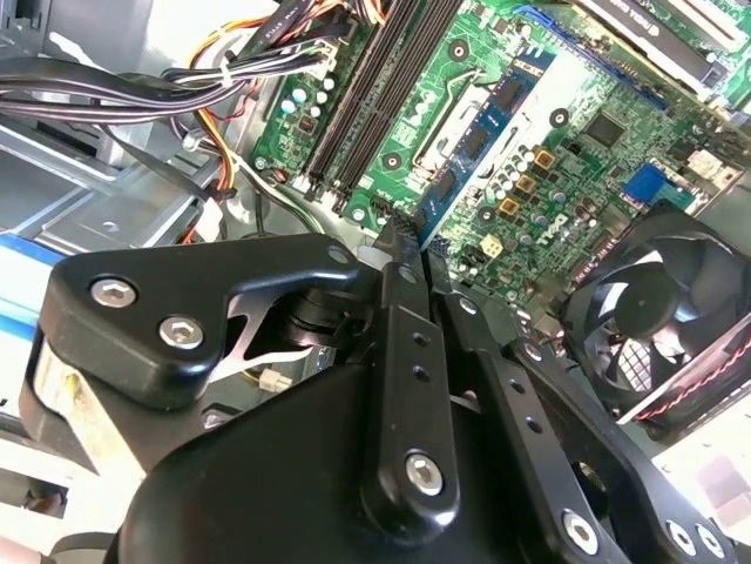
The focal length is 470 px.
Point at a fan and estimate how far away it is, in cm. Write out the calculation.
Location: (657, 310)
Opposite edges: (580, 362), (723, 240)
Size in the image = √((723 − 580)² + (362 − 240)²) = 188 px
Real size ≈ 9.3 cm
Distance from the camera = focal length × real size / size in the image = 470 × 9.3 / 188 = 23.2 cm
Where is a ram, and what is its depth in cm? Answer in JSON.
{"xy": [459, 176], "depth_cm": 15.8}
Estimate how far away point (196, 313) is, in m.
0.077
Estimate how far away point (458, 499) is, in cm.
6.3
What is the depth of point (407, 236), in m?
0.155
